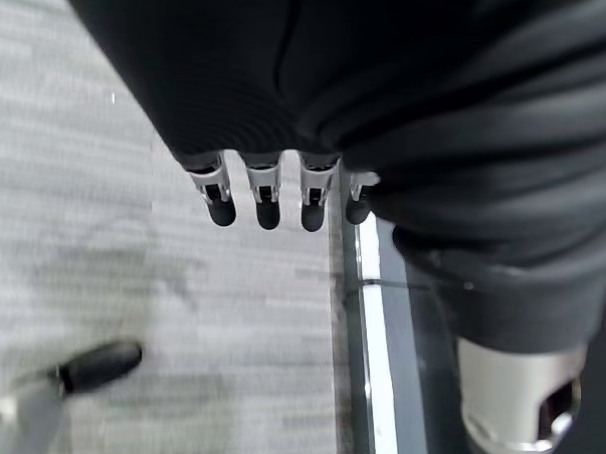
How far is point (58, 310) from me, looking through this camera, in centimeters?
52.1 centimeters
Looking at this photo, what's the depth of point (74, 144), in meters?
0.604 meters
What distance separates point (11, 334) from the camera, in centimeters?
48.9 centimeters
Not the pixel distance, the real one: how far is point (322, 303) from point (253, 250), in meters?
0.195 meters
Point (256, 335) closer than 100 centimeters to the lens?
Yes
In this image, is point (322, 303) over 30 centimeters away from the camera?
Yes
